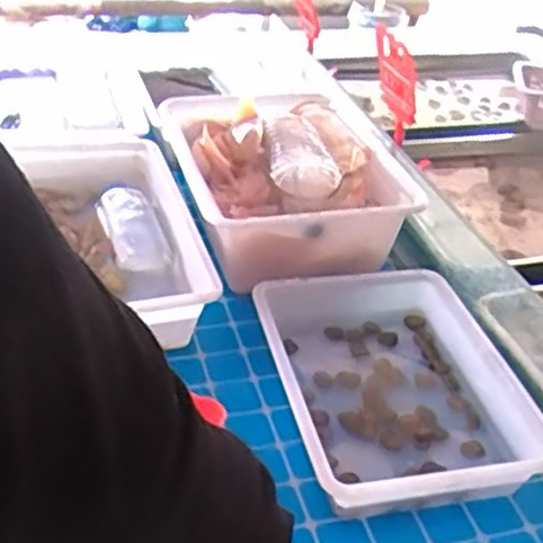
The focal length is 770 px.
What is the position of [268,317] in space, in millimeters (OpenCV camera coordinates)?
(-3, 54, 909)

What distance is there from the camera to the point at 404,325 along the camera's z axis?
99.6 cm

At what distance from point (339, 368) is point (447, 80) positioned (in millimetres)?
1000

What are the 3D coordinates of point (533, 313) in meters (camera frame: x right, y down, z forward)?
(0.297, 0.048, 0.872)

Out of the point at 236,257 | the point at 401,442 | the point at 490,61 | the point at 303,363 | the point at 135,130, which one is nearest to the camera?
the point at 401,442

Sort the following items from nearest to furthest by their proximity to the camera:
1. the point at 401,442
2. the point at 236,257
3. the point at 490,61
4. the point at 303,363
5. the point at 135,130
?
the point at 401,442, the point at 303,363, the point at 236,257, the point at 135,130, the point at 490,61

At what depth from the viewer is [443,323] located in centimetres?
96.9

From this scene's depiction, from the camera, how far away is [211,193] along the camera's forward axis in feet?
3.31

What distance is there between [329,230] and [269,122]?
32.2cm

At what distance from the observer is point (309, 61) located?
1481mm

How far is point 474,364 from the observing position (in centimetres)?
89.1

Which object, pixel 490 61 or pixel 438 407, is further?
pixel 490 61

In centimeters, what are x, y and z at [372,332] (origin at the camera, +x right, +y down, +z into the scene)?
(12.9, 7.9, 98.5)

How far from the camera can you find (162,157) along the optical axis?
117.2 centimetres

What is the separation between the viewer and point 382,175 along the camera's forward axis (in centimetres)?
113.1

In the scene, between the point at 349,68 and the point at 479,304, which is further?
the point at 349,68

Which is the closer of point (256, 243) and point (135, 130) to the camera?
point (256, 243)

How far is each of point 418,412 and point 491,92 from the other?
1061 mm

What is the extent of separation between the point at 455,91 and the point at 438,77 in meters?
0.14

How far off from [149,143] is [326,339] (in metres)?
0.45

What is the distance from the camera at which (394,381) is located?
0.91 metres

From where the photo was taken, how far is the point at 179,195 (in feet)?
3.61

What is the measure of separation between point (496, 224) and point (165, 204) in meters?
0.54
